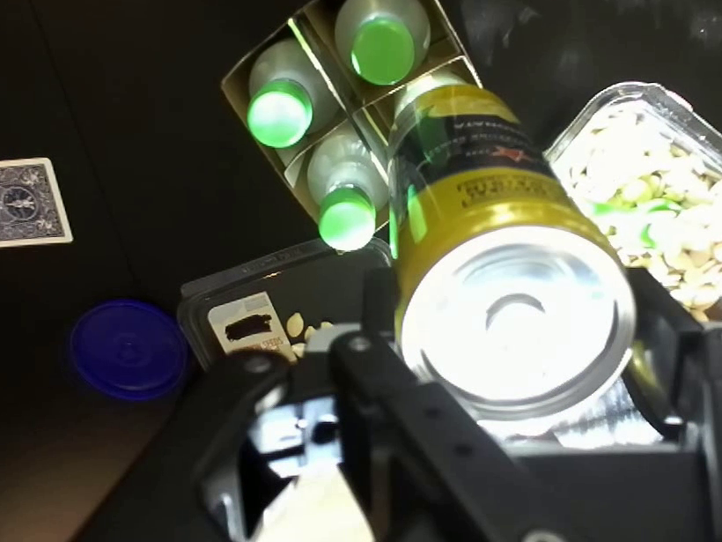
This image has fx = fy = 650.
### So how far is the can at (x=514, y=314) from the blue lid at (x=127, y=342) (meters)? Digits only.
0.429

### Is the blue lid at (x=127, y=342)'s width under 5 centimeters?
no

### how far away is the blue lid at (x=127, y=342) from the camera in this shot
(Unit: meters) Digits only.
0.506

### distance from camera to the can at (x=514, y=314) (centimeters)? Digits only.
15.5

